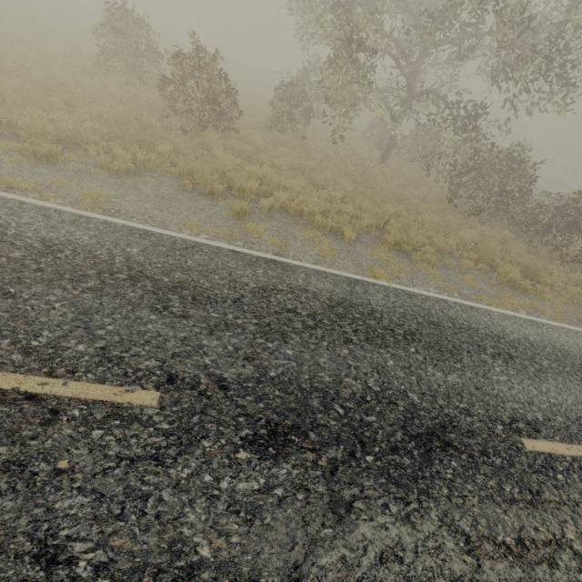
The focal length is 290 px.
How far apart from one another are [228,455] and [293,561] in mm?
1066

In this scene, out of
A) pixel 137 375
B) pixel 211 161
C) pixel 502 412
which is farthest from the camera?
pixel 211 161

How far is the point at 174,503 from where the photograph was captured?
2635 mm

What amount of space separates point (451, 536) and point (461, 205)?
51.5ft

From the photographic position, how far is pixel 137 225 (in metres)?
5.84

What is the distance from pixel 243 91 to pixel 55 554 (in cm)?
2604

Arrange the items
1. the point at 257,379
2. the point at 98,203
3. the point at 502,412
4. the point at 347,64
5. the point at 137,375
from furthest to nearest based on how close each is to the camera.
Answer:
the point at 347,64 > the point at 98,203 > the point at 502,412 > the point at 257,379 > the point at 137,375

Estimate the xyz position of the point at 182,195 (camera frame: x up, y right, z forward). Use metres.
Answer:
(2.53, -2.87, 7.68)

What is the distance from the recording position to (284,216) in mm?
8484

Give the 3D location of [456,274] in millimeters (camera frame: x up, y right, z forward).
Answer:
(519, 5091, 8977)

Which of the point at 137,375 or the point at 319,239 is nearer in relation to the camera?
the point at 137,375

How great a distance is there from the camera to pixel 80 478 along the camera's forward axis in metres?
2.57

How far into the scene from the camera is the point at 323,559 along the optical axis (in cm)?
265

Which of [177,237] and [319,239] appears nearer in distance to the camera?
[177,237]

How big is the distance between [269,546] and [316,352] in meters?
2.40

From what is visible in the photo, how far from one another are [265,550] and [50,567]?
1.63 metres

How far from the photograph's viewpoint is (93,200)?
248 inches

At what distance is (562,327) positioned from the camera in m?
7.93

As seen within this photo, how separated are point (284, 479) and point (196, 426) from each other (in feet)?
3.54

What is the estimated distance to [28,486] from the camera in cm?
244

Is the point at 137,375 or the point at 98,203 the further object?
the point at 98,203

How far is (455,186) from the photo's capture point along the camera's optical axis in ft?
50.8

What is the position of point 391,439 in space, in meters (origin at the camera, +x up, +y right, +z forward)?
(-1.91, 1.29, 3.74)
